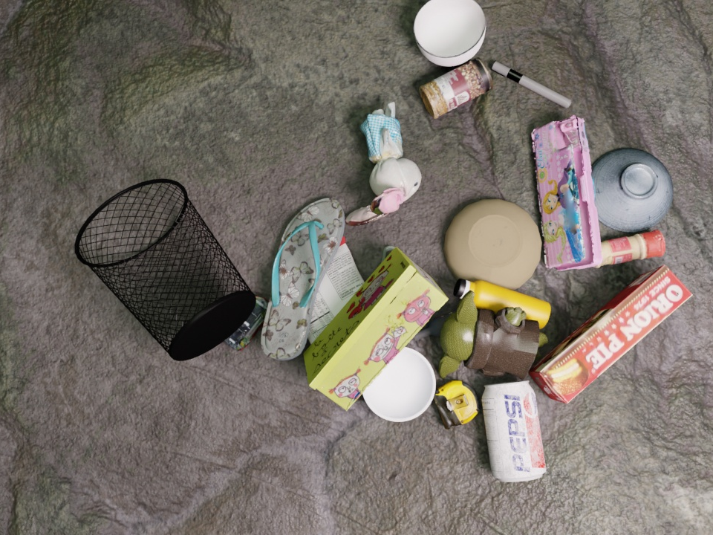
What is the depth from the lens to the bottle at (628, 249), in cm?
103.9
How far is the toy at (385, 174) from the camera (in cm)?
107.0
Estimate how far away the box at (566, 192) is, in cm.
103.7
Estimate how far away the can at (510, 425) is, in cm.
99.1
